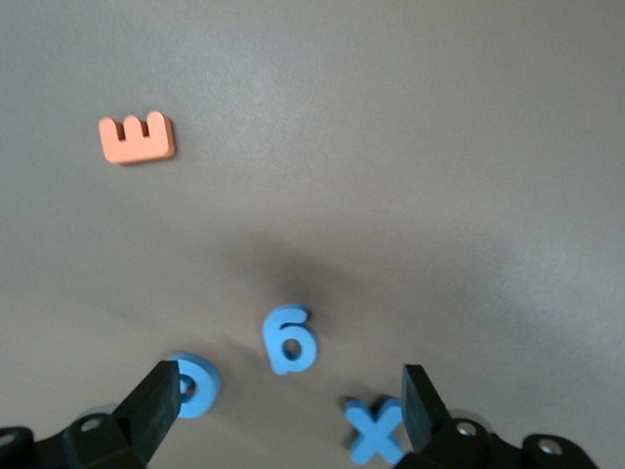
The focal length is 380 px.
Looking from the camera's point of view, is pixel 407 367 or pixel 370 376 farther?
pixel 370 376

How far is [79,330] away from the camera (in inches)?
7.71

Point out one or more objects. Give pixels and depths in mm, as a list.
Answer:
- blue round letter (193,384): 197 mm

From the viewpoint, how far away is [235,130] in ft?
0.591

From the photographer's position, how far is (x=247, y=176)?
0.600 ft

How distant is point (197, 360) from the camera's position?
193mm

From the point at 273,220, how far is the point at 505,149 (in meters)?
0.115

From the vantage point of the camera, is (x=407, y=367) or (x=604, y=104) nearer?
(x=407, y=367)

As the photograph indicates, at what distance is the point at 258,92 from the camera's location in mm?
177

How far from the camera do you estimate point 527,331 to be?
0.618ft

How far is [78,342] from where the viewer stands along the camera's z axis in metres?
0.197

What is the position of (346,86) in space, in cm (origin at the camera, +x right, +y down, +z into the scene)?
(1.4, -7.1, 17.6)

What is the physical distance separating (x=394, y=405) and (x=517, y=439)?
0.070m

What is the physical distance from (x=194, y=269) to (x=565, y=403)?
0.201 meters

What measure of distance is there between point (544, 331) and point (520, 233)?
2.05 inches

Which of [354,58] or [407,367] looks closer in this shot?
[407,367]

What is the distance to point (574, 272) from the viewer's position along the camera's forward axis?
0.603 feet

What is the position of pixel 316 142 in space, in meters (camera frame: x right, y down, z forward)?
(0.001, -0.046, 0.180)
